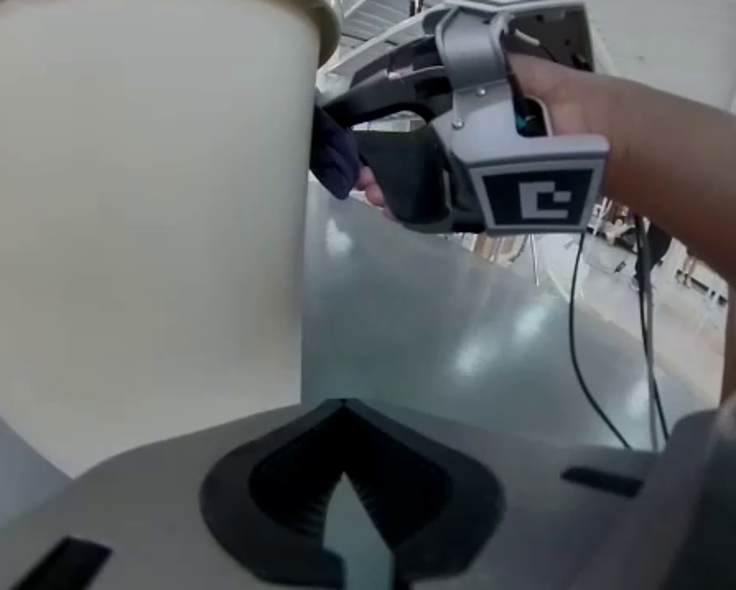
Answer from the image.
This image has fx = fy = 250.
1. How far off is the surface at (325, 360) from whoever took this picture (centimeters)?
42.3 cm
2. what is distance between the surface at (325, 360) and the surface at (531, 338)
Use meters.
0.476 m
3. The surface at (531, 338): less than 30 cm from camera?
Nope
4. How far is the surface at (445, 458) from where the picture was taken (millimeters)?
70 mm
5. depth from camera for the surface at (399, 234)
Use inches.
43.7 in
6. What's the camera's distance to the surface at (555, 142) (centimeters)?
7.8 cm
